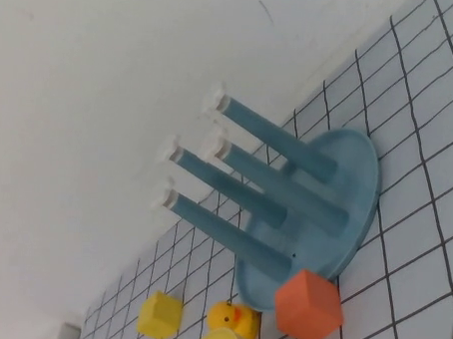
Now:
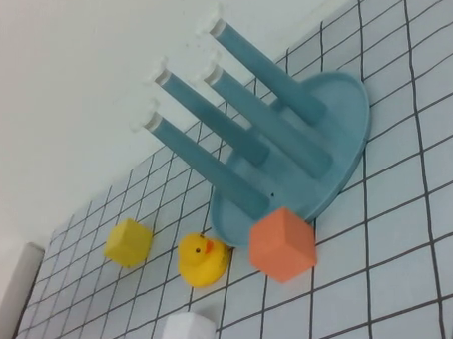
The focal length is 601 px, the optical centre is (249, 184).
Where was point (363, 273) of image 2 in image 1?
[390, 329]
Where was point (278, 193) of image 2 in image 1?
[300, 253]
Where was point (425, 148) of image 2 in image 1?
[436, 196]
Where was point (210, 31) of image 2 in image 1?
[216, 107]
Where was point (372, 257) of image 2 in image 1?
[397, 312]
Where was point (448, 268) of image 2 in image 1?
out of view
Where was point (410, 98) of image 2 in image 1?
[416, 148]
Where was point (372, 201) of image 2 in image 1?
[391, 254]
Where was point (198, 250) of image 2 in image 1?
[226, 319]
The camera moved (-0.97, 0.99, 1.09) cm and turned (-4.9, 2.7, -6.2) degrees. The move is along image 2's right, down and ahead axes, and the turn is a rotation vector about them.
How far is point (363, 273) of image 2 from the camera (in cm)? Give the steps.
In image 1: (390, 329)
Lens distortion: small
With the camera's turn undone = (390, 329) rotated by (4.9, -2.7, 6.2) degrees = (345, 287)
Shift in x = 345 - 363 = -18 px
Pixels from centre = 345 - 249 = 96 px
Depth = (focal length * move right - pixels from centre * move ahead) / shift = (601 * (-0.97) - 96 * 1.09) / (-18) = (-582.97 - 104.64) / (-18) = -687.61 / (-18) = 38.2 cm
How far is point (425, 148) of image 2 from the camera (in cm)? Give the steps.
In image 1: (436, 196)
Lens distortion: small
With the camera's turn undone = (436, 196) rotated by (4.9, -2.7, 6.2) degrees = (406, 163)
Shift in x = 406 - 425 = -19 px
Pixels from centre = 406 - 249 = 157 px
Depth = (focal length * move right - pixels from centre * move ahead) / shift = (601 * (-0.97) - 157 * 1.09) / (-19) = (-582.97 - 171.13) / (-19) = -754.1 / (-19) = 39.7 cm
